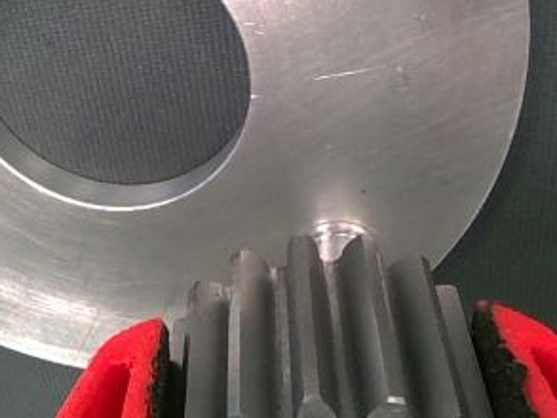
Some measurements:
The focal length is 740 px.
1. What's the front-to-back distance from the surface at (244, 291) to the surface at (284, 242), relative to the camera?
0.039 m.
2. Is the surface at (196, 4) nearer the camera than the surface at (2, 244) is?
Yes.
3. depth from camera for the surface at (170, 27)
0.115 m.
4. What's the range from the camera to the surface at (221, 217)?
0.129 m.
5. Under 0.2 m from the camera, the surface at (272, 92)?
Yes.
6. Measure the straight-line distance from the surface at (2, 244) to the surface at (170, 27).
0.052 m.
